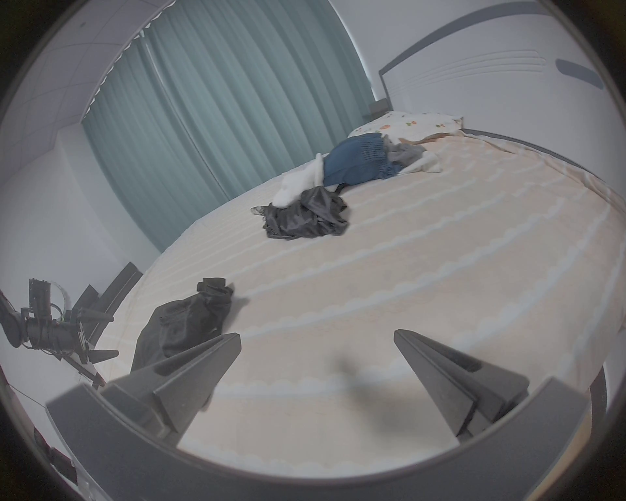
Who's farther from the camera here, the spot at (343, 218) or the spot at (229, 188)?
spot at (229, 188)
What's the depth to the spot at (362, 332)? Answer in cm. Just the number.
15.4
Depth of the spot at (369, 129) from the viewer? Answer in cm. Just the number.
73.5
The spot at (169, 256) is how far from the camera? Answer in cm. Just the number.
83.2
